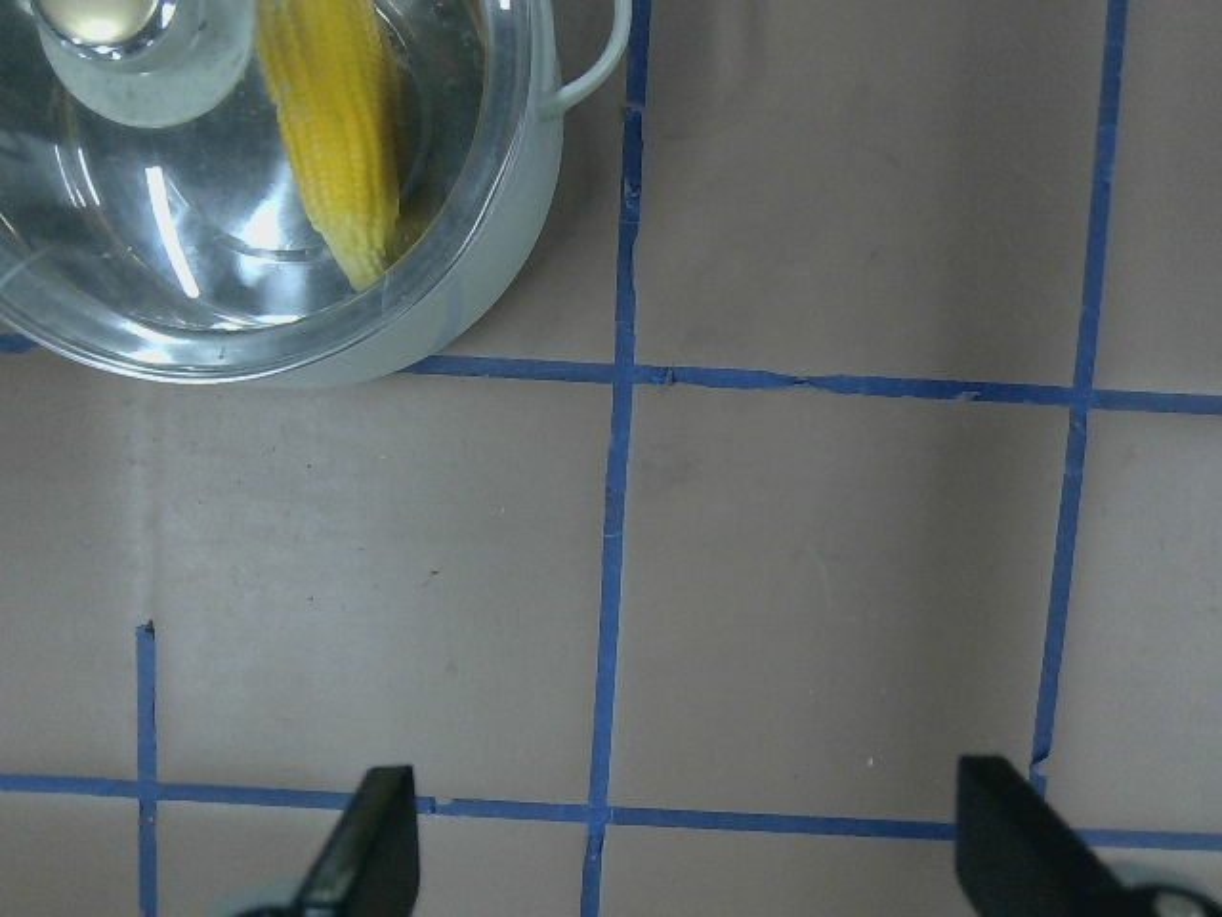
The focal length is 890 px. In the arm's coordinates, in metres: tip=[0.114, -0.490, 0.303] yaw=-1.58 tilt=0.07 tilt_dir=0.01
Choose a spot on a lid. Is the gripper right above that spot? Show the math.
Lid: at (184, 243)
Going straight down, the gripper lands at: (640, 544)
Offset right in the image ≈ -0.208 m
Offset up in the image ≈ 0.149 m
Image right, in the arm's axes = (cos(yaw), sin(yaw)) = (cos(-1.58), sin(-1.58)) = (-0.009, -1.000)
Image up, in the arm's axes = (-sin(yaw), cos(yaw)) = (1.000, -0.009)
Move = offset right · image right + offset up · image up = -0.208 · (-0.009, -1.000) + 0.149 · (1.000, -0.009) = (0.151, 0.207) m
Target = tip + move = (0.114, -0.490) + (0.151, 0.207) = (0.265, -0.283) m
Distance to move = √(0.151² + 0.207²) = 0.256 m
Lined up (within 0.02 m)? 0.256 ≥ 0.02, so no
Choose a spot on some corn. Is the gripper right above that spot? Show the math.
Corn: at (325, 48)
Going straight down, the gripper lands at: (640, 544)
Offset right in the image ≈ -0.125 m
Offset up in the image ≈ 0.215 m
Image right, in the arm's axes = (cos(yaw), sin(yaw)) = (cos(-1.58), sin(-1.58)) = (-0.009, -1.000)
Image up, in the arm's axes = (-sin(yaw), cos(yaw)) = (1.000, -0.009)
Move = offset right · image right + offset up · image up = -0.125 · (-0.009, -1.000) + 0.215 · (1.000, -0.009) = (0.216, 0.123) m
Target = tip + move = (0.114, -0.490) + (0.216, 0.123) = (0.330, -0.367) m
Distance to move = √(0.216² + 0.123²) = 0.249 m
Lined up (within 0.02 m)? 0.249 ≥ 0.02, so no
